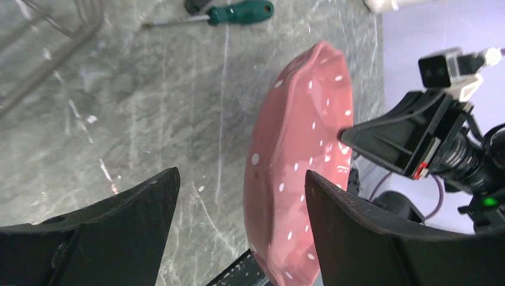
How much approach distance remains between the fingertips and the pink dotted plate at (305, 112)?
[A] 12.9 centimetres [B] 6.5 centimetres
B
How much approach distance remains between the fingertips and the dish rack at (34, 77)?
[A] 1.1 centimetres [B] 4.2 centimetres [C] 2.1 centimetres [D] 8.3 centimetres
D
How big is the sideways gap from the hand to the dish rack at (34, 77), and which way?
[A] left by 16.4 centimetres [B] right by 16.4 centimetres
A
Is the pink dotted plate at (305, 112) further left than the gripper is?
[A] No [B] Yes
A
